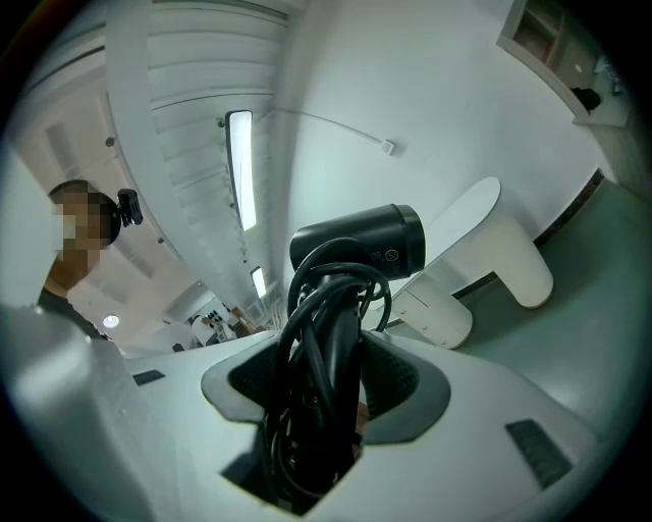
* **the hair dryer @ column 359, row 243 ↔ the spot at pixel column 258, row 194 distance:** 2.17 m.
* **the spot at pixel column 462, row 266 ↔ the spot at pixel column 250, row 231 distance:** 2.63 m.
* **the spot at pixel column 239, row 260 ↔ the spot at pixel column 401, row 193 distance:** 2.51 m.
